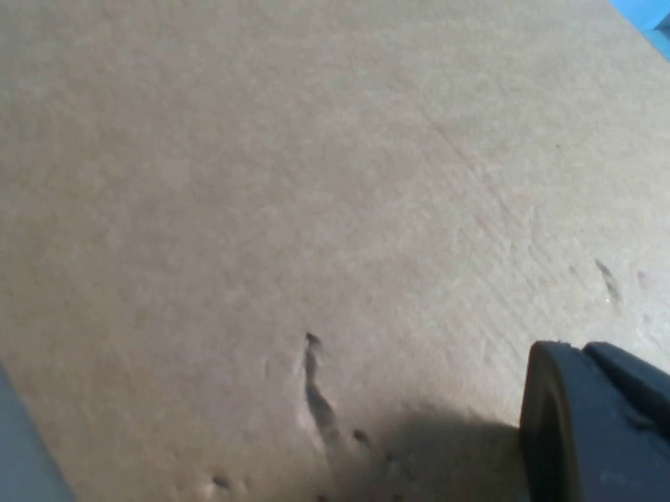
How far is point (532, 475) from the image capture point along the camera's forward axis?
0.11m

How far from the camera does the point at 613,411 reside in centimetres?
9.2

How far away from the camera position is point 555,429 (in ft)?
0.32

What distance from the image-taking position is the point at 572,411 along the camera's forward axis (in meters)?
0.09

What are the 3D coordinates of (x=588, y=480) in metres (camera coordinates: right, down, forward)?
(0.029, 0.026, 0.075)

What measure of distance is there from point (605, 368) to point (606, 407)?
0.049 ft

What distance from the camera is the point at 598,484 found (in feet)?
0.24

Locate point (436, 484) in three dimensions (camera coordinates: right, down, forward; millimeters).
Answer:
(19, 43, 121)

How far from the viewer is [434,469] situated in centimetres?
12.2

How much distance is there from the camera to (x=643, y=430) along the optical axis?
8.7cm

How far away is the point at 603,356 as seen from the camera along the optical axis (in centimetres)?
11.0

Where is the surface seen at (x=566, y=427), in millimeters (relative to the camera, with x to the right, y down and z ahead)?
(32, 24, 89)

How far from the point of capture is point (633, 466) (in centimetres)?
7.8
